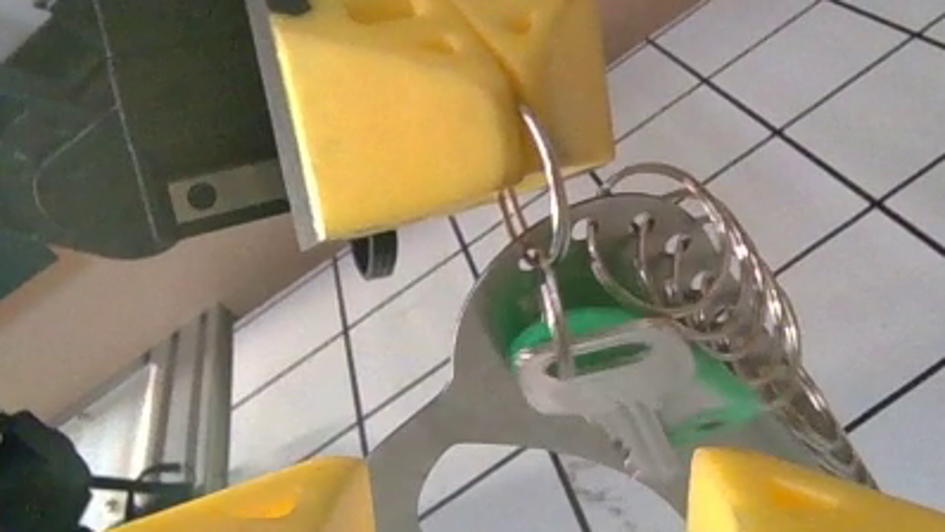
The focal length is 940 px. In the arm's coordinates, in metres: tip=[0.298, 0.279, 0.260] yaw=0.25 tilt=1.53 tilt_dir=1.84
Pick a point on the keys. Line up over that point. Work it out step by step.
Keys: pixel (618, 397)
Spot straight below the gripper: below the picture
Error right in the picture ≈ 0.003 m
Error up in the picture ≈ 0.033 m
Picture right, in the arm's axes = (cos(yaw), sin(yaw)) = (cos(0.25), sin(0.25)) = (0.969, 0.247)
Picture up, in the arm's axes = (-sin(yaw), cos(yaw)) = (-0.247, 0.969)
Move = error right * picture right + error up * picture up = 0.003 * (0.969, 0.247) + 0.033 * (-0.247, 0.969) = (-0.005, 0.033) m
Target = tip + move = (0.298, 0.279) + (-0.005, 0.033) = (0.293, 0.312) m
Length of the move = sqrt((-0.005)^2 + 0.033^2) = 0.033 m
Lined up before moving (within 0.02 m)? 0.033 >= 0.02, so no
